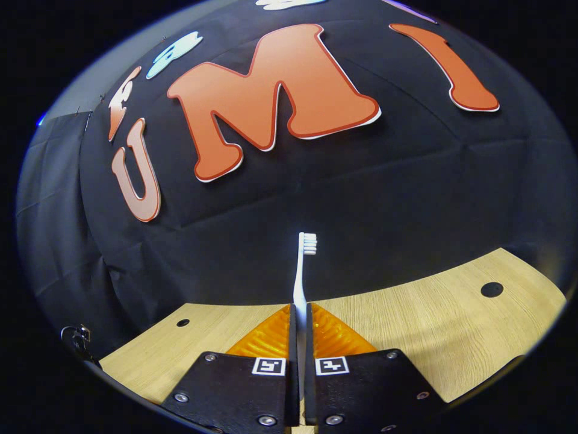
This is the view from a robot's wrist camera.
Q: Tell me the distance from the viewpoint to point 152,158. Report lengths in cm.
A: 38.7 cm
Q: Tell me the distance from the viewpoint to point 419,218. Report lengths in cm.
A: 30.6 cm
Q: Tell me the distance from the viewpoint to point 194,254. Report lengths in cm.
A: 47.3 cm
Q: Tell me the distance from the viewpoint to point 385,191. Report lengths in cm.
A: 30.6 cm
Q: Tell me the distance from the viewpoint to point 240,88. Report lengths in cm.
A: 28.3 cm
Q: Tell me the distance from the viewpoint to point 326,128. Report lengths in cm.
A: 28.7 cm
